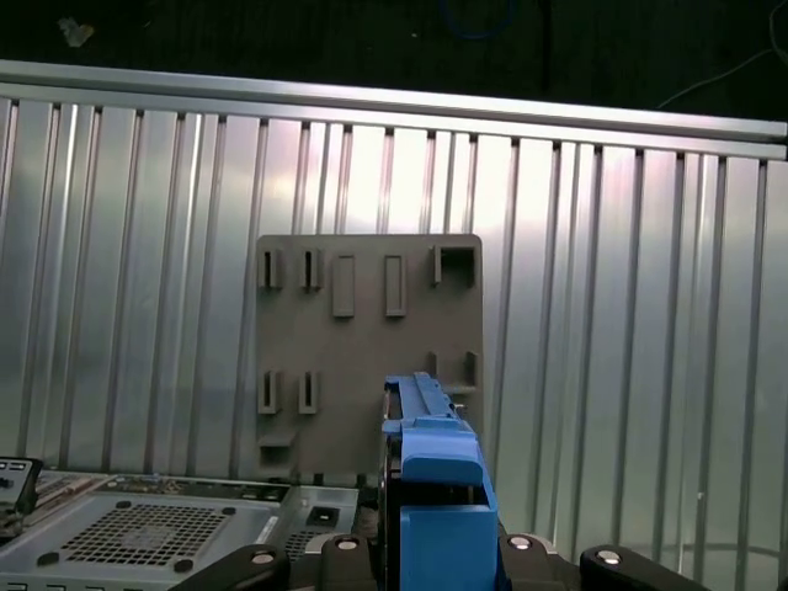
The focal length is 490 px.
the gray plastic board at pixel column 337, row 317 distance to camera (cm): 44.1
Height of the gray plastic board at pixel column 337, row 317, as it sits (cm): 4.3
